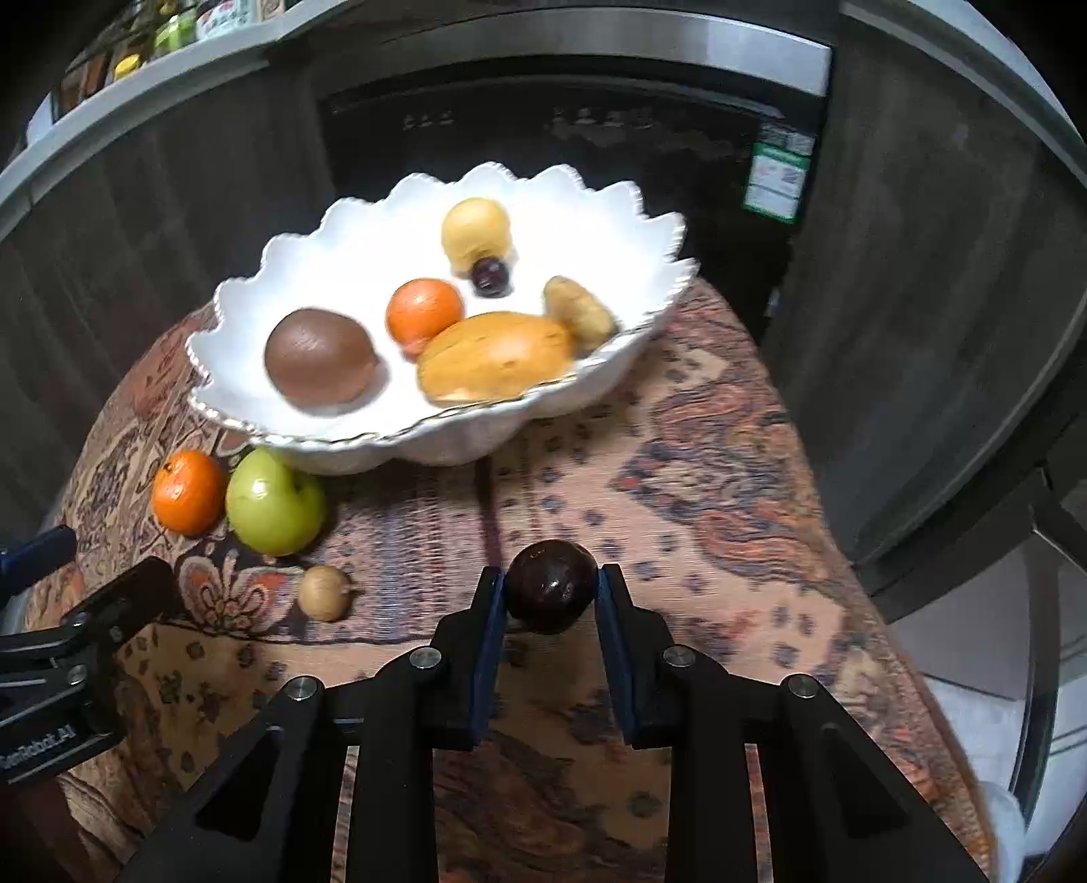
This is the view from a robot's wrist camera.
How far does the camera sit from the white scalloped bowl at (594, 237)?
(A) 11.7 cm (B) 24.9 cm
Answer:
(B)
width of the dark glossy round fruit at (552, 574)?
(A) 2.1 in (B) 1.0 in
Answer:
(B)
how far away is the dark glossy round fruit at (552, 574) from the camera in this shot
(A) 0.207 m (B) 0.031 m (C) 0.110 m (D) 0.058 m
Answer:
(C)
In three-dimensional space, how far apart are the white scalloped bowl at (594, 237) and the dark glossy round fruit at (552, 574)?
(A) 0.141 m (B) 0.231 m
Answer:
(B)
